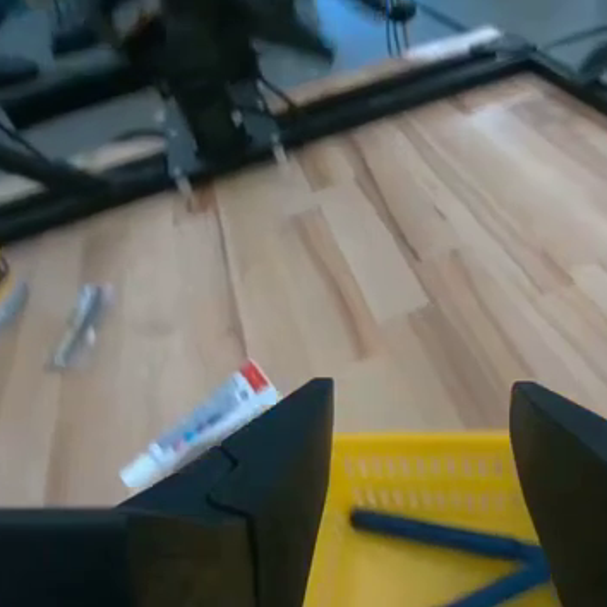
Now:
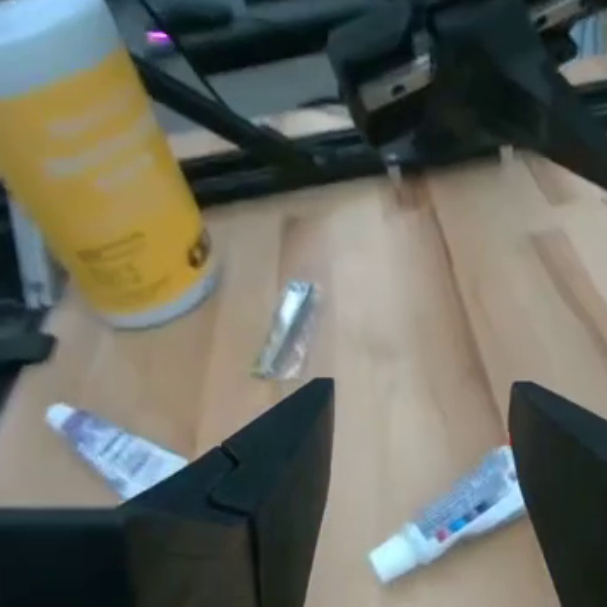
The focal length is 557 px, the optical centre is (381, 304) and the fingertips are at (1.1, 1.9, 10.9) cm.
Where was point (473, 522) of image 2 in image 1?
[204, 432]
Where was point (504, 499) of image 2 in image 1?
[232, 412]
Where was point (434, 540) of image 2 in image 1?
[170, 450]
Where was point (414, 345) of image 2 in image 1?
[187, 319]
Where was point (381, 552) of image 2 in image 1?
[129, 468]
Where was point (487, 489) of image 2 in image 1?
[219, 406]
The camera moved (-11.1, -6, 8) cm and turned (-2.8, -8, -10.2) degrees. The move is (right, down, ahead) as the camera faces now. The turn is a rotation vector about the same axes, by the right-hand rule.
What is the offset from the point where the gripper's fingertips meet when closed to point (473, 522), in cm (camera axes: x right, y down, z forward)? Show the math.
Match in image 1: (204, 432)
Lens distortion: small
Without the rotation = (204, 432) rotated by (2.8, 8, 10.2) degrees = (271, 375)
Parallax in x = 271 − 473 = -202 px
Pixels from centre = 271 − 381 = -110 px
Depth = (focal length × move right − pixels from centre × move ahead) ÷ parallax = (557 × (-11.1) − (-110) × 8) ÷ (-202) = (-6182.7 − (-880)) ÷ (-202) = -5302.7 ÷ (-202) = 26.3 cm
Right of the camera = (x − centre x) × depth ÷ focal length = (473 − 381) × 26.3 ÷ 557 = 4.3 cm
Down from the camera = (y − centre y) × depth ÷ focal length = (522 − 304) × 26.3 ÷ 557 = 10.3 cm
Offset = (right, down, depth) − fingertips = (4.3, 10.3, 26.3) − (1.1, 1.9, 10.9) = (3.2, 8.4, 15.4) cm
Between the fingers? no
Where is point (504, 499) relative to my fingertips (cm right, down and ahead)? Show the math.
Match in image 1: (232, 412)
Lens distortion: small
Without the rotation = (232, 412) rotated by (2.8, 8, 10.2) degrees = (300, 361)
Parallax in x = 300 − 504 = -204 px
Pixels from centre = 300 − 381 = -81 px
Depth = (focal length × move right − pixels from centre × move ahead) ÷ parallax = (557 × (-11.1) − (-81) × 8) ÷ (-204) = (-6182.7 − (-648)) ÷ (-204) = -5534.7 ÷ (-204) = 27.1 cm
Right of the camera = (x − centre x) × depth ÷ focal length = (504 − 381) × 27.1 ÷ 557 = 6.0 cm
Down from the camera = (y − centre y) × depth ÷ focal length = (499 − 304) × 27.1 ÷ 557 = 9.5 cm
Offset = (right, down, depth) − fingertips = (6.0, 9.5, 27.1) − (1.1, 1.9, 10.9) = (4.9, 7.6, 16.2) cm
Between the fingers? no
